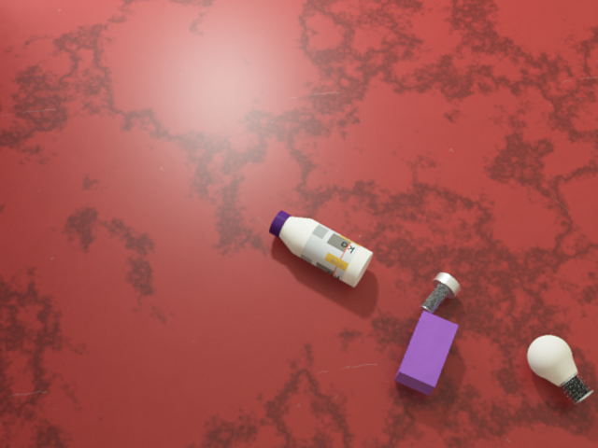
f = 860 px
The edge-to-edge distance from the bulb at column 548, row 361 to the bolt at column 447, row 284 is 97 mm.
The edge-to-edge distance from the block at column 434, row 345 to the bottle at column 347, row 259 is 81 mm.
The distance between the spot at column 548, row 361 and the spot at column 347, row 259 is 241 mm.
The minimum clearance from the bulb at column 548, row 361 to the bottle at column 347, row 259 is 199 mm.
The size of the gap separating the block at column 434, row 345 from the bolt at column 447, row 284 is 6 mm.
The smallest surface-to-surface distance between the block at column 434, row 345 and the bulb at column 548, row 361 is 81 mm.
